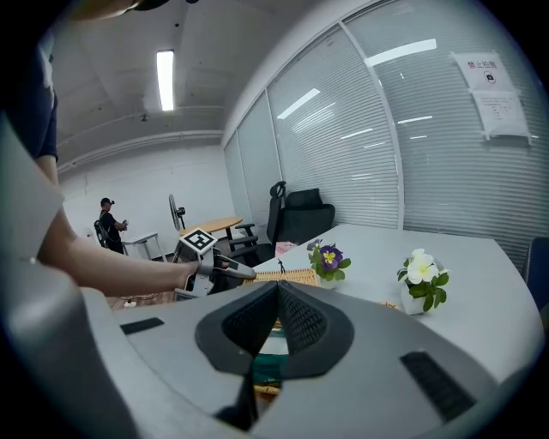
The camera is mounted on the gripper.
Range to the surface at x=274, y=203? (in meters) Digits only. 1.303
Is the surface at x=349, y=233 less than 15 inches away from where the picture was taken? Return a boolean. false
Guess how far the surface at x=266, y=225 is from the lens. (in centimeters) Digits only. 198.8
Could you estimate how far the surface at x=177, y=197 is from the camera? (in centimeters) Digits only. 259.7
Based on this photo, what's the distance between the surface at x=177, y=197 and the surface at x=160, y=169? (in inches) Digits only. 31.6
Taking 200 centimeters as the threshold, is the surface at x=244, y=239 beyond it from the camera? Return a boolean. false
